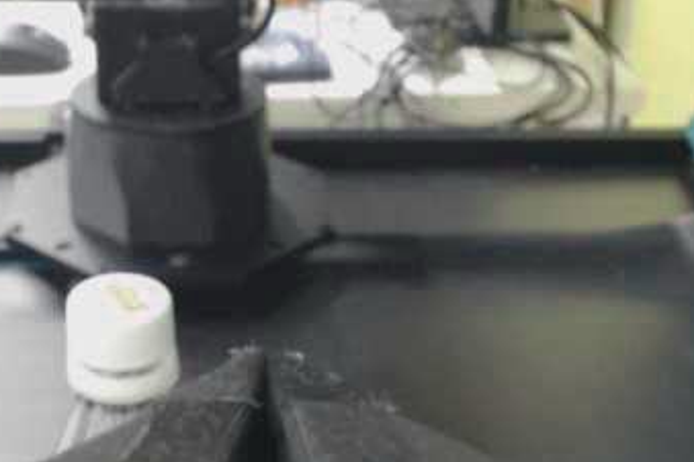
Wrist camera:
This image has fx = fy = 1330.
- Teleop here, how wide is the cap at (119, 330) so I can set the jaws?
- 1.2 inches
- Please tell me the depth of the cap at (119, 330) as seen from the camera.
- 14.7 inches
